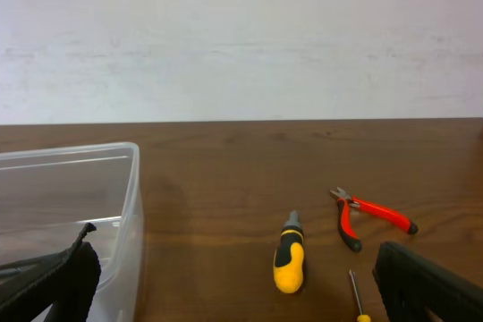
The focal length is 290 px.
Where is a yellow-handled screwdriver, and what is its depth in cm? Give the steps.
Position in the image: (287, 260)
Endpoints: (275, 251), (303, 251)
Size in pixels = 303 - 275 = 28 px
True size ~ 2.6 cm
Distance = focal length * true size / size in pixels = 290 * 2.6 / 28 = 26.9 cm
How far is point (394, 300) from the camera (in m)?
0.09
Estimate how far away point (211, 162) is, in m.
0.47
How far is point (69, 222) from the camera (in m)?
0.35
